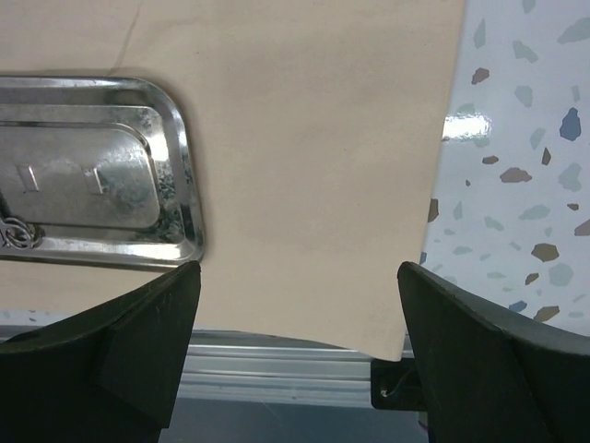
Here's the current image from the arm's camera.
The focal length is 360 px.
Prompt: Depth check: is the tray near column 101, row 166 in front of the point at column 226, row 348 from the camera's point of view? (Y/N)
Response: Y

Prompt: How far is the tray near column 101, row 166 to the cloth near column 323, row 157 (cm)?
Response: 17.7

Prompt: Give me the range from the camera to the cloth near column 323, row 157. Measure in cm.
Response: 26.3

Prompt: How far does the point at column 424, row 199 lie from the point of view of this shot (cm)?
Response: 27.0

